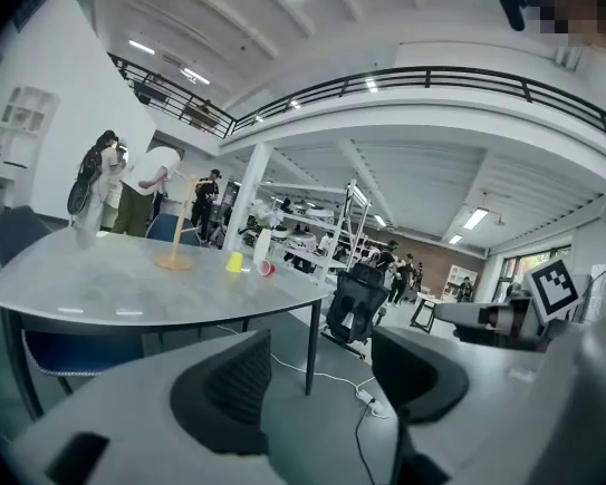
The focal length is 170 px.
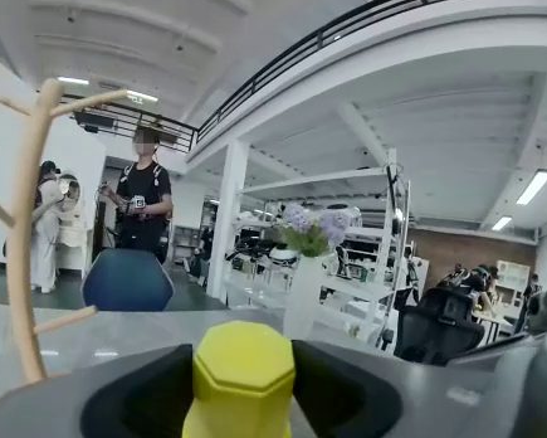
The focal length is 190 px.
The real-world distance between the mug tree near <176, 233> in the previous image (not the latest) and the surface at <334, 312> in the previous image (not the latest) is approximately 1.6 m.
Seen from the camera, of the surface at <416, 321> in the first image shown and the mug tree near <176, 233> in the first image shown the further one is the surface at <416, 321> in the first image shown.
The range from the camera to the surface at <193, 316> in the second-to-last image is 0.3 m.
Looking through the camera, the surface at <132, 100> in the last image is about 5.2 m away.
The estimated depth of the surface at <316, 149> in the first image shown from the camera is 3.1 m.
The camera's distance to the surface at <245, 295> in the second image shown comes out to 2.3 m.
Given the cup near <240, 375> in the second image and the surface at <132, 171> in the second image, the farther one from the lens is the surface at <132, 171> in the second image.
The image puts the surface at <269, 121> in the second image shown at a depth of 2.3 m.
